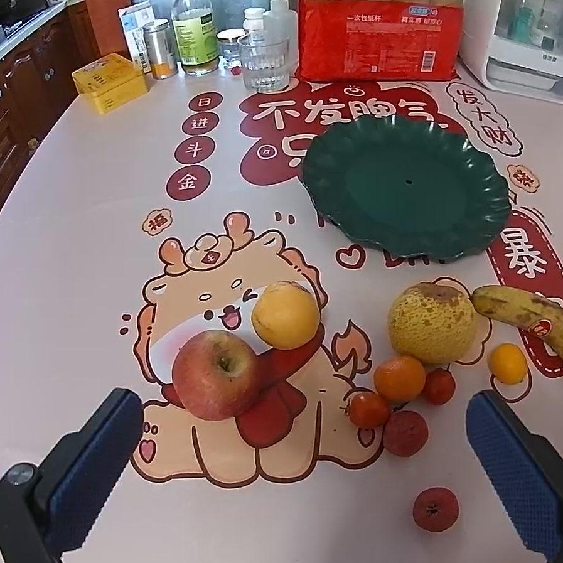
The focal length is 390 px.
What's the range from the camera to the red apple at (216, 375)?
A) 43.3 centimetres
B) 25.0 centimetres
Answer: B)
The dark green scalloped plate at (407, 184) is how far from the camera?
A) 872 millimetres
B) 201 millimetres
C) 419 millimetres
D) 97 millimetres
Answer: C)
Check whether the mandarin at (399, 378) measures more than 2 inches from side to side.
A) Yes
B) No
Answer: B)
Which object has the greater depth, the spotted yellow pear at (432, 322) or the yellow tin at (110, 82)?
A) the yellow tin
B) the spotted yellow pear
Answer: A)
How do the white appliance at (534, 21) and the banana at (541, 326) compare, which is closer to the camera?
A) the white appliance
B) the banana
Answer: B)
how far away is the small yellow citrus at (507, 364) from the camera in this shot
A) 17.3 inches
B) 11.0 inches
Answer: B)
